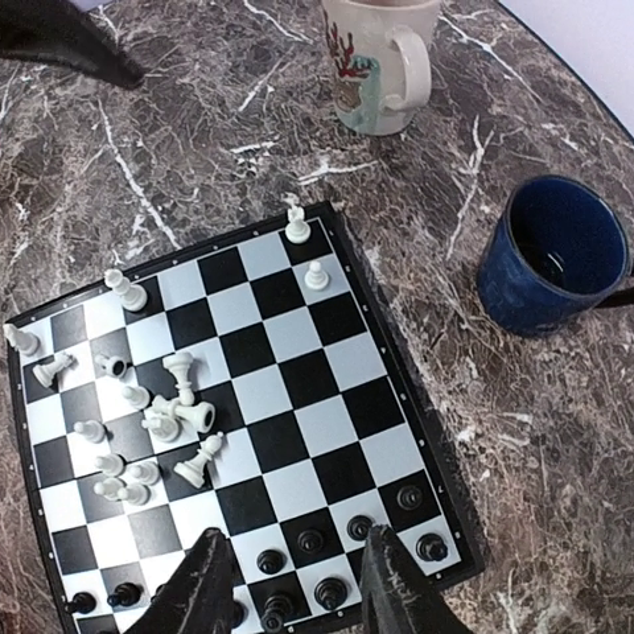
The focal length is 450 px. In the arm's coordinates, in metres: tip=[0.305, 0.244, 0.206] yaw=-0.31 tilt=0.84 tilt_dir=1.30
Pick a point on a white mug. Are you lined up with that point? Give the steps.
White mug: pixel (379, 40)
Going straight down, the gripper lands at: (310, 515)
Offset right in the image: about 0.054 m
Offset up in the image: about 0.298 m
Image right, in the arm's axes = (cos(yaw), sin(yaw)) = (cos(-0.31), sin(-0.31)) = (0.952, -0.305)
Image up, in the arm's axes = (-sin(yaw), cos(yaw)) = (0.305, 0.952)
Move = offset right * image right + offset up * image up = 0.054 * (0.952, -0.305) + 0.298 * (0.305, 0.952) = (0.142, 0.267) m
New position = tip + move = (0.305, 0.244) + (0.142, 0.267) = (0.447, 0.511) m
Length of the move = sqrt(0.142^2 + 0.267^2) = 0.302 m
Lined up (within 0.02 m)? 0.302 >= 0.02, so no
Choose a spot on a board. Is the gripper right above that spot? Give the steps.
Board: pixel (300, 370)
Going straight down, the gripper lands at: (310, 515)
Offset right in the image: about -0.006 m
Offset up in the image: about 0.091 m
Image right, in the arm's axes = (cos(yaw), sin(yaw)) = (cos(-0.31), sin(-0.31)) = (0.952, -0.305)
Image up, in the arm's axes = (-sin(yaw), cos(yaw)) = (0.305, 0.952)
Move = offset right * image right + offset up * image up = -0.006 * (0.952, -0.305) + 0.091 * (0.305, 0.952) = (0.022, 0.088) m
New position = tip + move = (0.305, 0.244) + (0.022, 0.088) = (0.327, 0.332) m
Length of the move = sqrt(0.022^2 + 0.088^2) = 0.091 m
Lined up (within 0.02 m)? 0.091 >= 0.02, so no
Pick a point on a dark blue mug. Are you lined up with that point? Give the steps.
Dark blue mug: pixel (555, 263)
Going straight down, the gripper lands at: (310, 515)
Offset right in the image: about 0.185 m
Offset up in the image: about 0.164 m
Image right, in the arm's axes = (cos(yaw), sin(yaw)) = (cos(-0.31), sin(-0.31)) = (0.952, -0.305)
Image up, in the arm's axes = (-sin(yaw), cos(yaw)) = (0.305, 0.952)
Move = offset right * image right + offset up * image up = 0.185 * (0.952, -0.305) + 0.164 * (0.305, 0.952) = (0.226, 0.100) m
New position = tip + move = (0.305, 0.244) + (0.226, 0.100) = (0.531, 0.344) m
Length of the move = sqrt(0.226^2 + 0.100^2) = 0.247 m
Lined up (within 0.02 m)? 0.247 >= 0.02, so no
